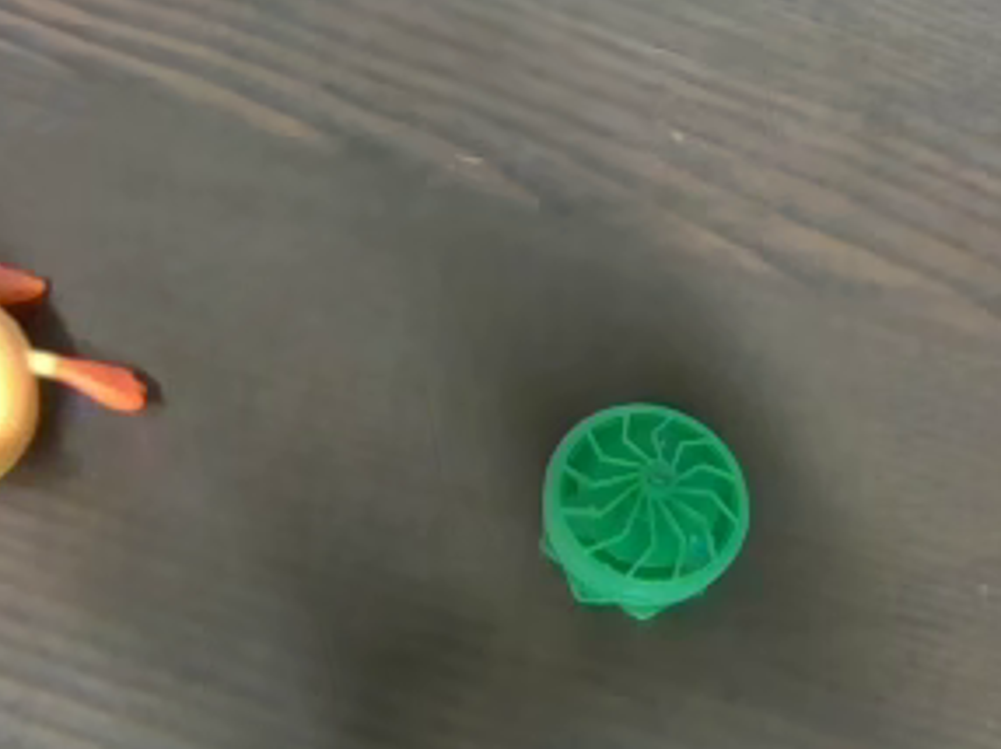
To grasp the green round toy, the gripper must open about two inches.
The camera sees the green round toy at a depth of eleven inches.
